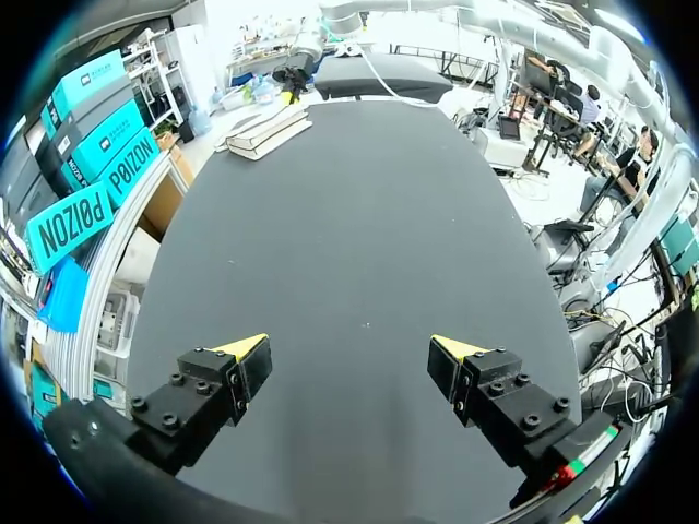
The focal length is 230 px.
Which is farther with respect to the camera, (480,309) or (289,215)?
(289,215)

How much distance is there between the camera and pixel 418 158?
0.43 metres

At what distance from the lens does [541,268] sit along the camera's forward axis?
0.917 ft

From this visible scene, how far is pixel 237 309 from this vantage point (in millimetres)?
277

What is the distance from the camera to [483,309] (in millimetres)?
257

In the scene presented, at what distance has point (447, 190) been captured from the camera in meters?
0.38

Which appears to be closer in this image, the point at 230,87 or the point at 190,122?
the point at 190,122

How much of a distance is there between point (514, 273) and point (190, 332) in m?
0.48

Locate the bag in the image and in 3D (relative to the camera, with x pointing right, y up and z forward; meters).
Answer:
(268, 130), at (-0.191, 0.307, 0.462)

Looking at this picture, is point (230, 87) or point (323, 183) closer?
point (323, 183)

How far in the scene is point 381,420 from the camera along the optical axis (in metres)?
0.20

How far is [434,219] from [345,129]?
1.150 ft

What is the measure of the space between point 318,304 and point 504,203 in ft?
1.23

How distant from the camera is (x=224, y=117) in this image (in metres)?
2.84

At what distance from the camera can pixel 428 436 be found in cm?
18.3

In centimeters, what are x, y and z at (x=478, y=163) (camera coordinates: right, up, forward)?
(28.9, 21.6, 42.4)

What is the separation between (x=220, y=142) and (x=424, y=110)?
0.64m

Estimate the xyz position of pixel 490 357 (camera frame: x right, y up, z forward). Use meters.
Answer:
(0.053, -0.037, 0.070)
